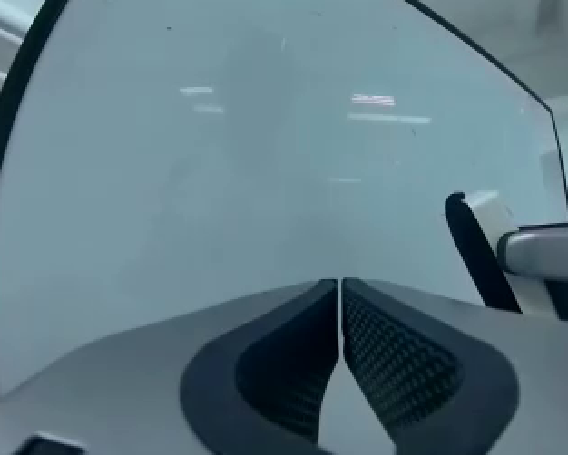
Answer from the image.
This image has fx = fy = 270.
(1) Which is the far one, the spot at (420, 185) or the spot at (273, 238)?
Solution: The spot at (420, 185).
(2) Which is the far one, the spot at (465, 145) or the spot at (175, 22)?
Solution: The spot at (465, 145).
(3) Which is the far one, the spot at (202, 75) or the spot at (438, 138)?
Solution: The spot at (438, 138).
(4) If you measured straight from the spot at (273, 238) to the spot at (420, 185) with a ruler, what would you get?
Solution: 0.201 m.
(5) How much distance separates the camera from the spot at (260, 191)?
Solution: 0.237 m.
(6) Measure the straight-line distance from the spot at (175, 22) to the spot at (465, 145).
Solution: 0.429 m.
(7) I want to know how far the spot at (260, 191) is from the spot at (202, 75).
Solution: 0.114 m.
